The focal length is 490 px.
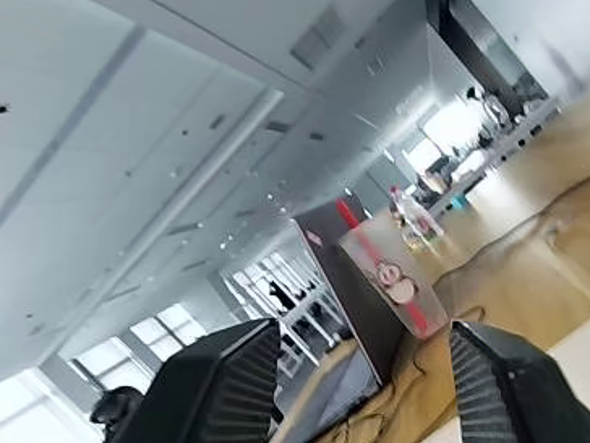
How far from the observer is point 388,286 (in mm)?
627

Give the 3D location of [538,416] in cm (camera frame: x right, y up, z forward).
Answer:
(3.1, -2.4, 5.5)

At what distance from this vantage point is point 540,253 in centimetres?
55.7

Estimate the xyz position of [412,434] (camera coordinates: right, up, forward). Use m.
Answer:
(0.104, -0.190, 0.409)

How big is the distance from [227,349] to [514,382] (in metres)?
0.04

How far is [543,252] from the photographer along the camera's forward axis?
1.809 ft

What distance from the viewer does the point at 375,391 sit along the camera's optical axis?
59.9 cm

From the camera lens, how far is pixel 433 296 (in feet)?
2.08

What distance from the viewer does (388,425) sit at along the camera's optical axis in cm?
47.7

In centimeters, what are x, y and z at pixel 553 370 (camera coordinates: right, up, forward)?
(3.7, -2.1, 6.4)

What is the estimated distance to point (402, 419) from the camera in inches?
18.02

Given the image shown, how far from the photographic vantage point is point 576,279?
16.25 inches

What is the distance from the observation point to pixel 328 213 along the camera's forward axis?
651mm
